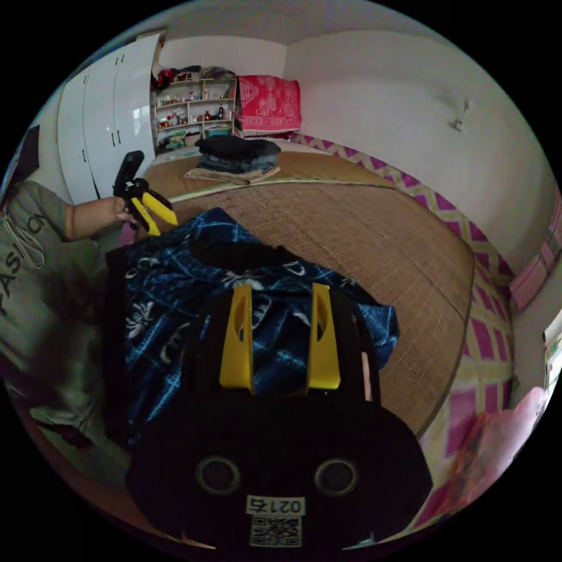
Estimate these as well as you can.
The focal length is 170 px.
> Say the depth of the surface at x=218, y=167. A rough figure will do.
0.74 m
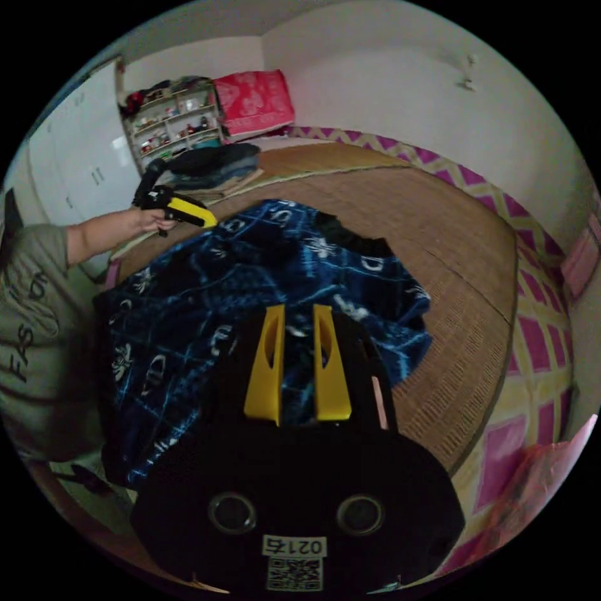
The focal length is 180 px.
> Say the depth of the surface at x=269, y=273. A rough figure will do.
0.41 m
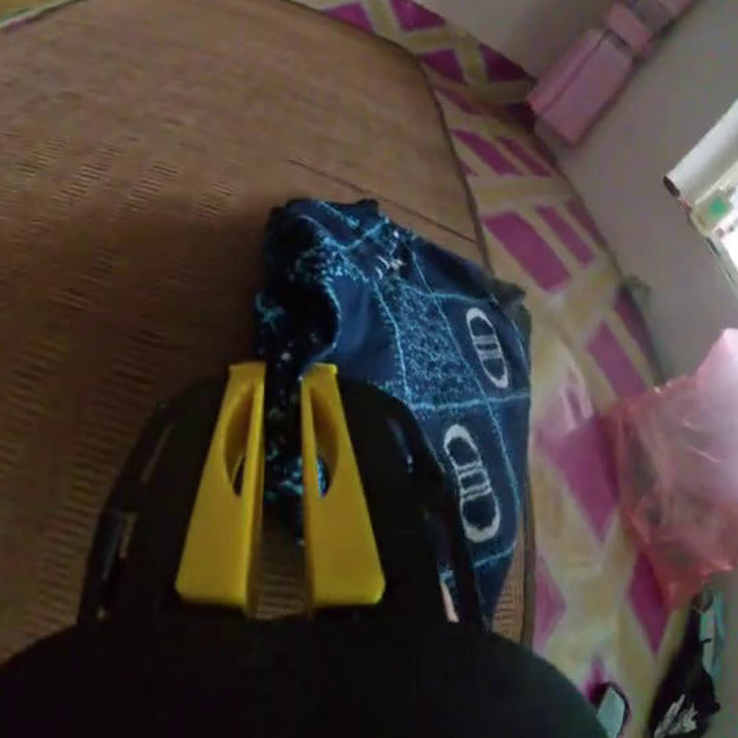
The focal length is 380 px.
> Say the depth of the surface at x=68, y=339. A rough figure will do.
0.24 m
